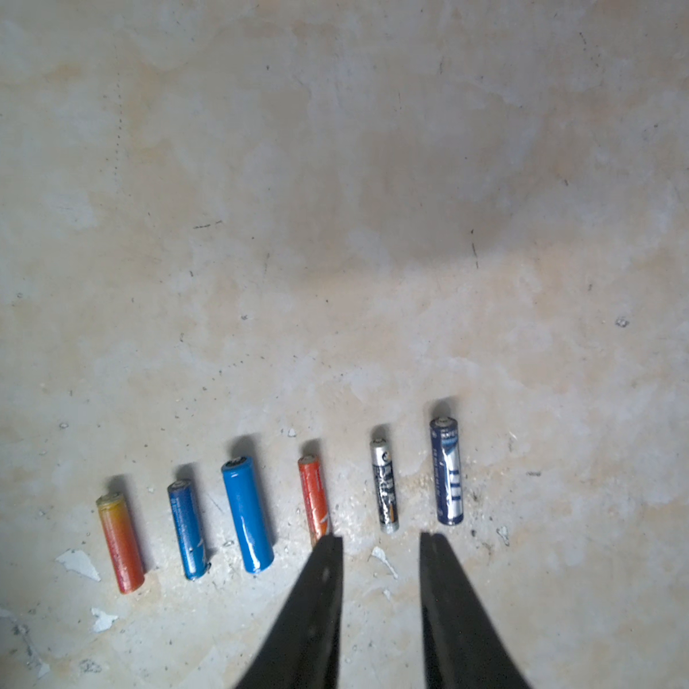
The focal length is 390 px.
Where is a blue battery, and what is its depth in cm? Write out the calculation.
Pixel: (240, 482)
Edge pixels: (235, 458), (260, 571)
Apparent span = sqrt((260 - 235)**2 + (571 - 458)**2) = 116 px
Physical span ~ 5.1 cm
Distance = focal length * physical span / apparent span = 390 * 5.1 / 116 = 17.1 cm
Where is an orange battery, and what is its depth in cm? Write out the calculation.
Pixel: (126, 558)
Edge pixels: (109, 493), (134, 590)
Apparent span = sqrt((134 - 109)**2 + (590 - 493)**2) = 100 px
Physical span ~ 4.4 cm
Distance = focal length * physical span / apparent span = 390 * 4.4 / 100 = 17.2 cm
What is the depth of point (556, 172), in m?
0.189
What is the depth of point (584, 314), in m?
0.199
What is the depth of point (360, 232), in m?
0.181
